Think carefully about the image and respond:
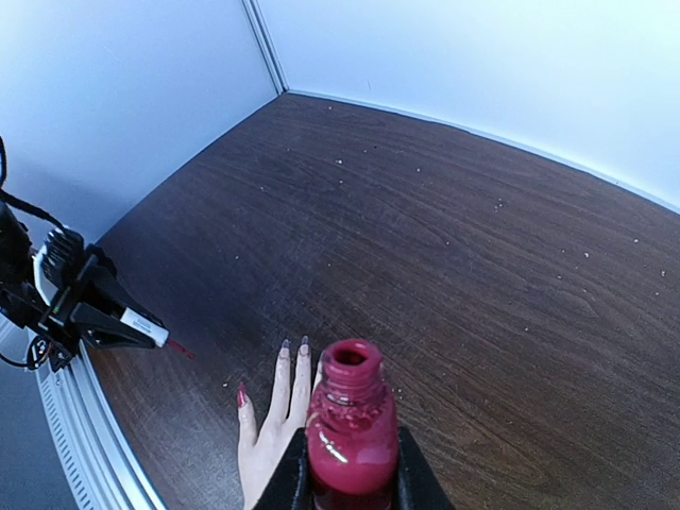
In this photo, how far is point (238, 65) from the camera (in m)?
0.794

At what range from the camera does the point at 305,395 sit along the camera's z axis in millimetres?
326

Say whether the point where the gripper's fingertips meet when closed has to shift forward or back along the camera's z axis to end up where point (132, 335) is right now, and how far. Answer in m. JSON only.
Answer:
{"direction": "forward", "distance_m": 0.180}

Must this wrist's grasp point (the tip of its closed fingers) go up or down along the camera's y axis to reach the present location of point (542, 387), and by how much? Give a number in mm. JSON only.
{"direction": "down", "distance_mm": 77}

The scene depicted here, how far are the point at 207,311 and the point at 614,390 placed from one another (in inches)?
19.58

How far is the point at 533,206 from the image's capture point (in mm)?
444

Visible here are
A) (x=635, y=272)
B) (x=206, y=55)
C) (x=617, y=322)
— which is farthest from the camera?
(x=206, y=55)

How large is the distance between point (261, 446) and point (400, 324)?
19.3cm

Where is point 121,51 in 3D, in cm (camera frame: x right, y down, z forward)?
(-46.7, -42.0, 57.1)

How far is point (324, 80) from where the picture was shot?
77.8 cm

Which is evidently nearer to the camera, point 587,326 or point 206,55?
point 587,326

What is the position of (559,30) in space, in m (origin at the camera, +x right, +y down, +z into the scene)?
(0.294, -0.305, 0.368)

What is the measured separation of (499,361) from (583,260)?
0.173 meters

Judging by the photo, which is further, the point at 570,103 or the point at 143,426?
the point at 570,103

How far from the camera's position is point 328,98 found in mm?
786

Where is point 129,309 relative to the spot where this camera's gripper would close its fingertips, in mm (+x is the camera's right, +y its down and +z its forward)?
(-193, -4, 186)

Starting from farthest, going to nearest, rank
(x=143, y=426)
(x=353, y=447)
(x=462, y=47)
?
(x=462, y=47), (x=143, y=426), (x=353, y=447)

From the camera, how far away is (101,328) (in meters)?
0.260

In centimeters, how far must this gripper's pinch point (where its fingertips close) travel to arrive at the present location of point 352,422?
3.2

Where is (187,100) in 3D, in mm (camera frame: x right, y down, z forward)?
(-368, -356, 736)

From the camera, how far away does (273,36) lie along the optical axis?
0.777 metres

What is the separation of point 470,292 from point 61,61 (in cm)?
82.0

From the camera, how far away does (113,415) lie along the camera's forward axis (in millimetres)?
382

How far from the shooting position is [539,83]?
1.468ft

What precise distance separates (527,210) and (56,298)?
1.795 ft

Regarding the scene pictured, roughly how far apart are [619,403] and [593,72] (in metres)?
0.419

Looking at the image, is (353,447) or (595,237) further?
(595,237)
